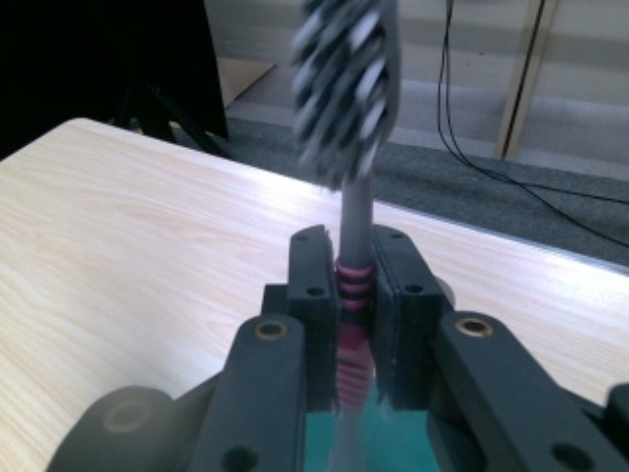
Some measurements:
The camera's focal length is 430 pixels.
1. Measure how much further back point (44, 313) is relative to point (46, 443). Report lengths in mm. No need to be exact.
79 mm
2. Camera distance of point (380, 264)? Report lengths in mm. No need to be exact.
91 mm
3. Calculate the distance from point (612, 172) to point (77, 307). Report lengths in mm. No need to be exact.
1542 mm
4. Hey, which is nearer the camera, point (77, 307) or point (470, 412)?
point (470, 412)
5. Give the depth of point (474, 235) relative to the camera. Report lengths in mm. No need to be exact.
370 mm
6. is point (612, 172) further away than 3000 mm from cam
(Y/N)
N
